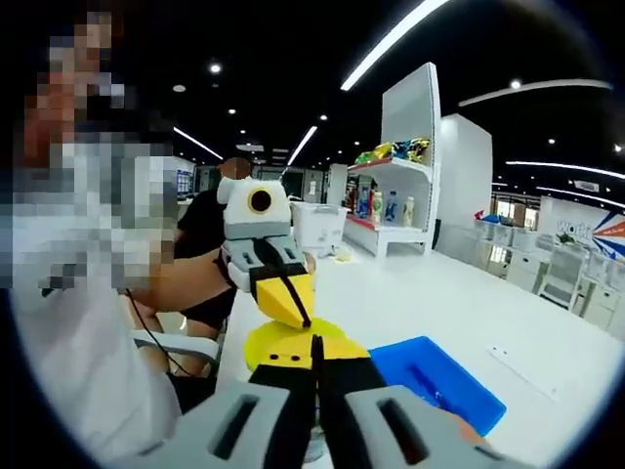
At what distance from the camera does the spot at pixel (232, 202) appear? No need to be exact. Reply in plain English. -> From the look of it, the spot at pixel (232, 202) is 8 in from the camera.
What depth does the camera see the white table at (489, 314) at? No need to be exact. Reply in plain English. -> The white table at (489, 314) appears at a camera distance of 18 in.
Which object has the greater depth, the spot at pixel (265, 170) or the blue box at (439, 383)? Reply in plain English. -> Out of the spot at pixel (265, 170) and the blue box at (439, 383), the one further from the camera is the spot at pixel (265, 170).
